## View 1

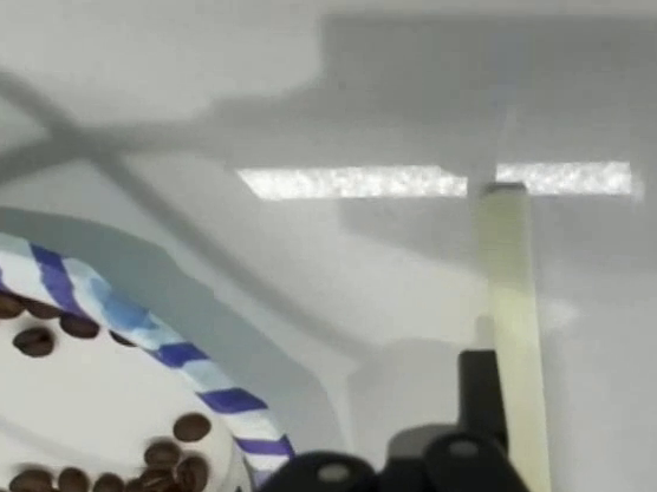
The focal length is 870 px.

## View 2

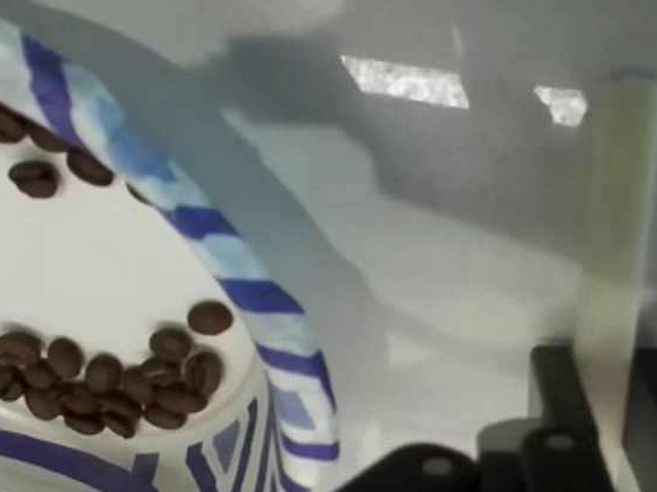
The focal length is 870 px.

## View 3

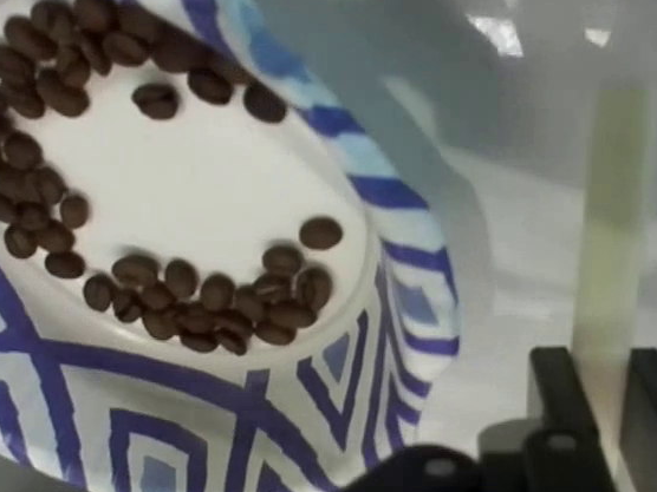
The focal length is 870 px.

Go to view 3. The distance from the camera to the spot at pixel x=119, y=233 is 220 millimeters.
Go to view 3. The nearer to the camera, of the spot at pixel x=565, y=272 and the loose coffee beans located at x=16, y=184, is the spot at pixel x=565, y=272.
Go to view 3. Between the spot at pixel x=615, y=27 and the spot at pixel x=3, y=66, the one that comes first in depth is the spot at pixel x=615, y=27.
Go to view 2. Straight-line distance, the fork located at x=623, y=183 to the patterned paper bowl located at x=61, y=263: 121 millimeters.
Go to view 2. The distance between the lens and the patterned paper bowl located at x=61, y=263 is 198 millimeters.
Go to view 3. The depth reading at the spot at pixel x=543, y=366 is 153 millimeters.
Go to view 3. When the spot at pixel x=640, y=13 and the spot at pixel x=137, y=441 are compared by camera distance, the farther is the spot at pixel x=137, y=441.
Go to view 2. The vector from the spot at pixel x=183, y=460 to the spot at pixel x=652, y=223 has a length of 125 millimeters.
